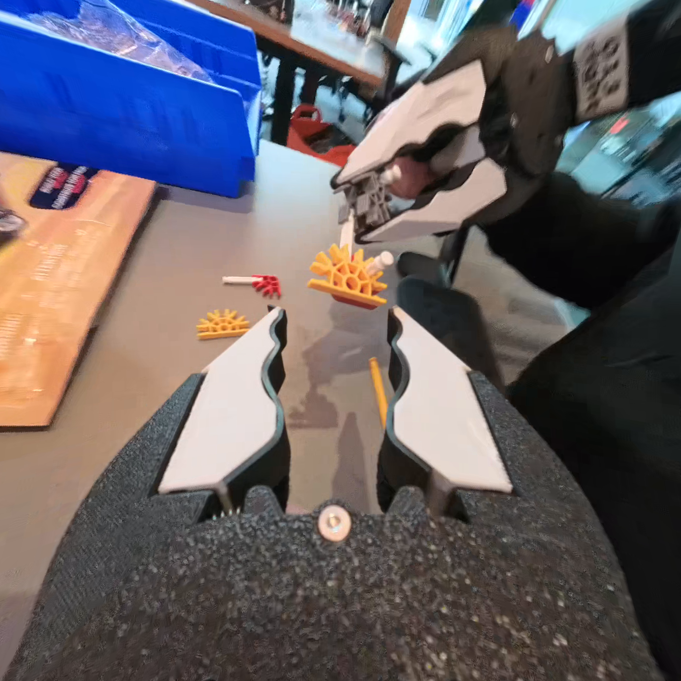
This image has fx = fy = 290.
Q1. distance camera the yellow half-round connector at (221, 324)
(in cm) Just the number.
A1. 22.3

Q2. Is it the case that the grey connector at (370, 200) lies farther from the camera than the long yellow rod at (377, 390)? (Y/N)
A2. N

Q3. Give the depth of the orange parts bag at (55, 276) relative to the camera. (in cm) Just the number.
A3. 19.3

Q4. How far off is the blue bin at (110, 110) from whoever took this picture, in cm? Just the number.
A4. 24.2

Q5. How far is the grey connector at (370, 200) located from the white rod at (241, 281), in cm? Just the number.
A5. 15.6

